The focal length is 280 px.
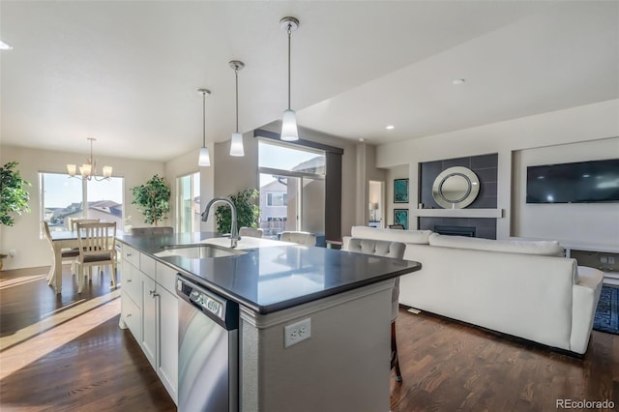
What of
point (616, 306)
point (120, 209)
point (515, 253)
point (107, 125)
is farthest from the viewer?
point (120, 209)

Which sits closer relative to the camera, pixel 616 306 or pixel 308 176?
pixel 616 306

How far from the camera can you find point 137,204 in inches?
272

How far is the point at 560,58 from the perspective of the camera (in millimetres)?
3057

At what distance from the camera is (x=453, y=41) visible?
2.09 metres

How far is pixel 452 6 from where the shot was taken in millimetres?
1742

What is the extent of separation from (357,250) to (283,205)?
14.4 feet

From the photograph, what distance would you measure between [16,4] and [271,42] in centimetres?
155

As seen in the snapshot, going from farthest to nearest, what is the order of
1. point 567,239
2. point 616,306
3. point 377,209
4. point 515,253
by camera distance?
point 377,209 > point 567,239 > point 616,306 > point 515,253

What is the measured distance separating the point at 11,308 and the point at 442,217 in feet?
23.9

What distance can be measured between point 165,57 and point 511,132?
5920mm

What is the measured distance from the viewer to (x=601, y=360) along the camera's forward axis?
87.4 inches

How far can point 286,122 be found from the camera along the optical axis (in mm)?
2115

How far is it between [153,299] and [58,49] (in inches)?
82.2

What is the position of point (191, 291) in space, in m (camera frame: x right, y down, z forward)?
(-0.54, 0.39, 1.28)

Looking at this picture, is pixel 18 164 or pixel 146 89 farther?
pixel 18 164

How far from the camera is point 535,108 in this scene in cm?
471

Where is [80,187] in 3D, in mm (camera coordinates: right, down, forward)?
(-5181, -427, 6340)

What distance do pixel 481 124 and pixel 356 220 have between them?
345 cm

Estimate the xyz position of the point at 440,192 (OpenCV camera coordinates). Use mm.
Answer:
(3000, -299, 6406)

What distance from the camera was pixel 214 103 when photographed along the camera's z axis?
10.8 feet

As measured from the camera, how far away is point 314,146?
6.30 meters

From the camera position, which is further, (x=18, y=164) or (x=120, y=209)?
(x=120, y=209)
